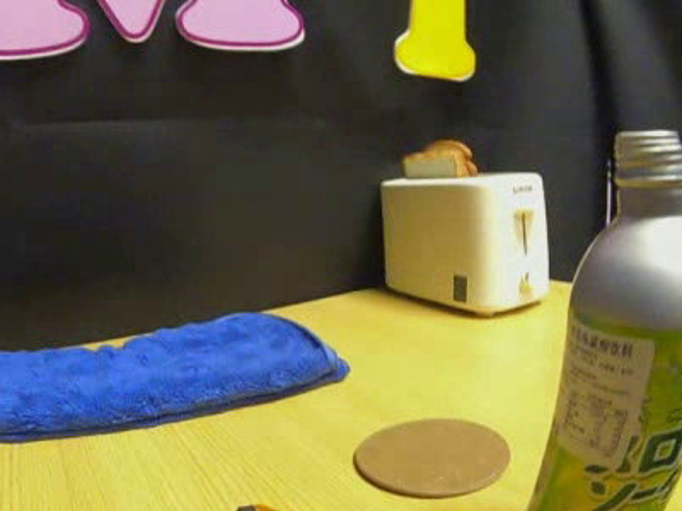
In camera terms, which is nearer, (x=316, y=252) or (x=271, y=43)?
(x=271, y=43)

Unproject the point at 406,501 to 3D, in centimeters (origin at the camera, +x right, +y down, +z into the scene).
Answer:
(4.7, 14.3, 26.8)

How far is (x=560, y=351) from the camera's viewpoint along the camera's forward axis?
492 mm

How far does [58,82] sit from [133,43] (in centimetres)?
8.9

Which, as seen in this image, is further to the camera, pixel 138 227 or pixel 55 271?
pixel 138 227

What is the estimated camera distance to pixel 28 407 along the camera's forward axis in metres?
0.337

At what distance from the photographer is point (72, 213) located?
0.493m

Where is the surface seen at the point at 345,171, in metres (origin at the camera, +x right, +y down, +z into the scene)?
(0.009, -0.118, 0.685)

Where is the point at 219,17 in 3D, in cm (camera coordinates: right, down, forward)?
(-10.5, -28.3, 51.8)

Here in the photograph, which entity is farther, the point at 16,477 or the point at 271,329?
the point at 271,329

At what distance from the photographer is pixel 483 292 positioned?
620mm

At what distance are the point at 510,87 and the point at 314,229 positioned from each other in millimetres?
410

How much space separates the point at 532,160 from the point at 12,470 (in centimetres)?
85.1

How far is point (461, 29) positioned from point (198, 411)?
653 millimetres

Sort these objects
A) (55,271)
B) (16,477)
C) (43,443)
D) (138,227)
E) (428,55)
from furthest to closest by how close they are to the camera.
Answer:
(428,55), (138,227), (55,271), (43,443), (16,477)

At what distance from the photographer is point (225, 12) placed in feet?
1.709

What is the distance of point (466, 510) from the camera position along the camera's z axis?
25.5cm

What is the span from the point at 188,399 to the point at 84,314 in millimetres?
229

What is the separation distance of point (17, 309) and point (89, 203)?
0.150 meters

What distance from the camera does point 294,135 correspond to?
625mm

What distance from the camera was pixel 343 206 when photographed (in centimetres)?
70.3

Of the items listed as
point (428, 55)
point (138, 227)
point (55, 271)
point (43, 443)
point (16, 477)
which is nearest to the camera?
point (16, 477)

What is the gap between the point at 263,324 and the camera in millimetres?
542
